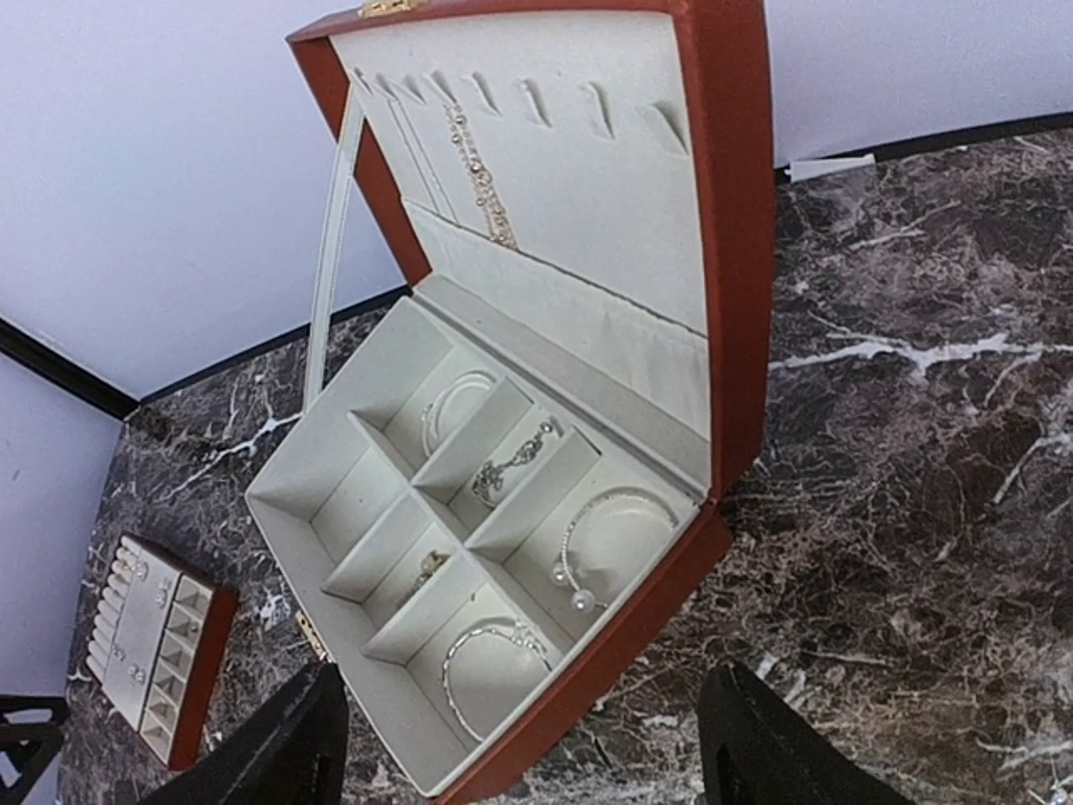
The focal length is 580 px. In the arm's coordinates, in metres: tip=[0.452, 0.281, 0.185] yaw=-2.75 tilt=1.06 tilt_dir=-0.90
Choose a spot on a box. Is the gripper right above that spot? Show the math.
Box: at (609, 192)
Spot straight below the gripper: (696, 700)
Offset right in the picture ~ 0.024 m, ignoring height (the point only appears left of the landing spot because of the viewpoint)
Offset up in the picture ~ 0.136 m
Picture right, in the arm's axes = (cos(yaw), sin(yaw)) = (cos(-2.75), sin(-2.75)) = (-0.924, -0.382)
Picture up, in the arm's axes = (-sin(yaw), cos(yaw)) = (0.382, -0.924)
Move = offset right * picture right + offset up * picture up = 0.024 * (-0.924, -0.382) + 0.136 * (0.382, -0.924) = (0.030, -0.135) m
Goal = tip + move = (0.452, 0.281) + (0.030, -0.135) = (0.482, 0.146) m
Distance to move = sqrt(0.030**2 + (-0.135)**2) = 0.138 m
Lined up (within 0.02 m)? 0.138 >= 0.02, so no
